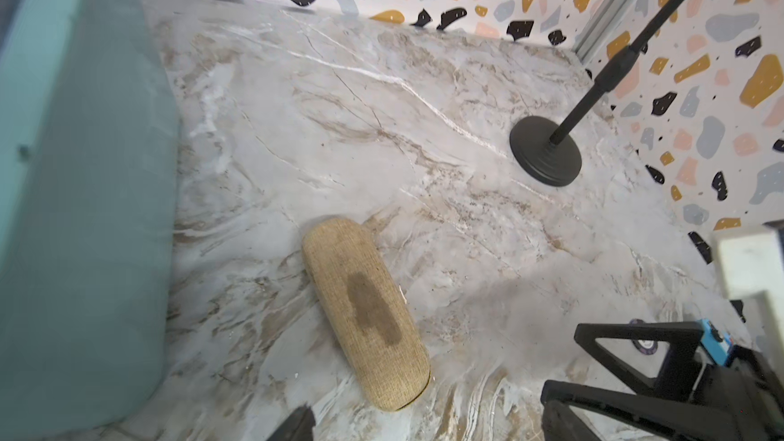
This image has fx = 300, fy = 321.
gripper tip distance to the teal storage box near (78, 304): 6.3 inches
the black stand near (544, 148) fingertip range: 16.3 inches
